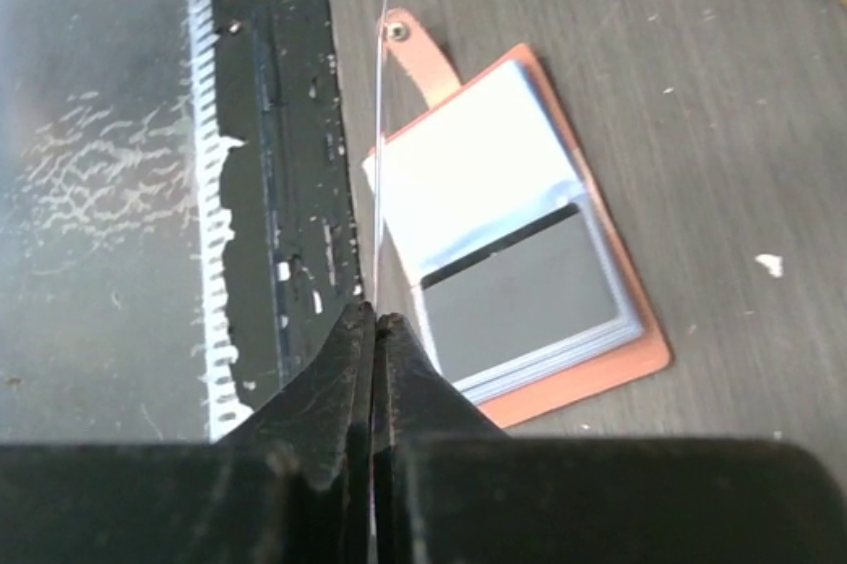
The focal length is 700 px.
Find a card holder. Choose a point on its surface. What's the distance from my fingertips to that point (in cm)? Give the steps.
Where the fingertips would meet: at (375, 329), depth ~ 14.9 cm
Card holder: at (537, 328), depth ~ 29.4 cm
Ahead = object depth - fingertip depth = 29.4 - 14.9 = 14.5 cm
Right of the fingertips ~ 6.5 cm
Down from the fingertips ~ 1.7 cm
Straight-line distance = sqrt(ahead**2 + right**2 + down**2) = sqrt(14.5**2 + 6.5**2 + 1.7**2) = 16.0 cm
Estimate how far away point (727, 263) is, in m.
0.267
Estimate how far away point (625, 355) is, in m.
0.281
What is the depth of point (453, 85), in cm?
35.8
